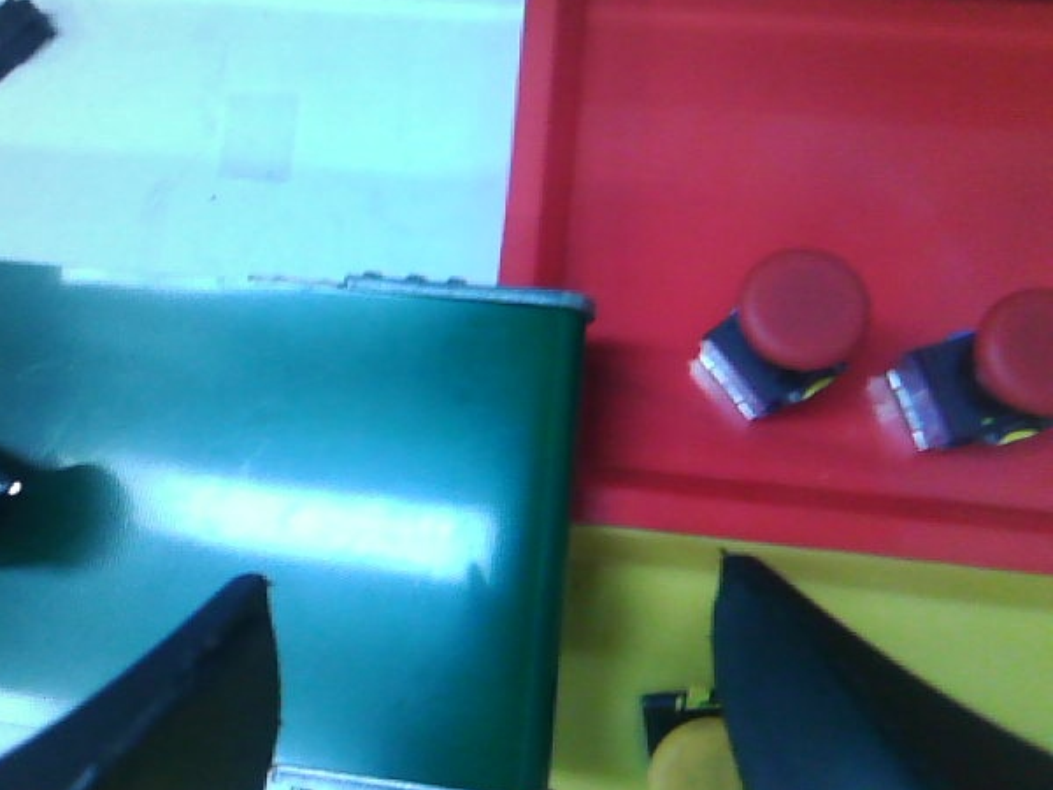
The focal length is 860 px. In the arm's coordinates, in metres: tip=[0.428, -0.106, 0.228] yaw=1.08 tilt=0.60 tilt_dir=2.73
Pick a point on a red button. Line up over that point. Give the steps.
Red button: pixel (804, 302)
Going straight down, the gripper lands at: (533, 620)
Error right in the image ~ 0.084 m
Error up in the image ~ 0.090 m
Image right, in the arm's axes = (cos(yaw), sin(yaw)) = (cos(1.08), sin(1.08)) = (0.471, 0.882)
Image up, in the arm's axes = (-sin(yaw), cos(yaw)) = (-0.882, 0.471)
Move = error right * image right + error up * image up = 0.084 * (0.471, 0.882) + 0.090 * (-0.882, 0.471) = (-0.040, 0.116) m
Goal = tip + move = (0.428, -0.106) + (-0.040, 0.116) = (0.388, 0.010) m
Length of the move = sqrt((-0.040)**2 + 0.116**2) = 0.123 m
Lined up to begin with (within 0.02 m)? 0.123 >= 0.02, so no
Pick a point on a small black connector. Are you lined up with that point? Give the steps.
Small black connector: pixel (13, 30)
Going straight down, the gripper lands at: (533, 620)
Error right in the image ~ -0.217 m
Error up in the image ~ 0.251 m
Image right, in the arm's axes = (cos(yaw), sin(yaw)) = (cos(1.08), sin(1.08)) = (0.471, 0.882)
Image up, in the arm's axes = (-sin(yaw), cos(yaw)) = (-0.882, 0.471)
Move = error right * image right + error up * image up = -0.217 * (0.471, 0.882) + 0.251 * (-0.882, 0.471) = (-0.324, -0.073) m
Goal = tip + move = (0.428, -0.106) + (-0.324, -0.073) = (0.104, -0.179) m
Length of the move = sqrt((-0.324)**2 + (-0.073)**2) = 0.332 m
Lined up (within 0.02 m)? 0.332 >= 0.02, so no
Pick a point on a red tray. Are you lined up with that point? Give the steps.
Red tray: pixel (708, 134)
Going straight down, the gripper lands at: (533, 620)
Error right in the image ~ 0.076 m
Error up in the image ~ 0.190 m
Image right, in the arm's axes = (cos(yaw), sin(yaw)) = (cos(1.08), sin(1.08)) = (0.471, 0.882)
Image up, in the arm's axes = (-sin(yaw), cos(yaw)) = (-0.882, 0.471)
Move = error right * image right + error up * image up = 0.076 * (0.471, 0.882) + 0.190 * (-0.882, 0.471) = (-0.132, 0.157) m
Goal = tip + move = (0.428, -0.106) + (-0.132, 0.157) = (0.296, 0.051) m
Length of the move = sqrt((-0.132)**2 + 0.157**2) = 0.205 m
Lined up (within 0.02 m)? 0.205 >= 0.02, so no
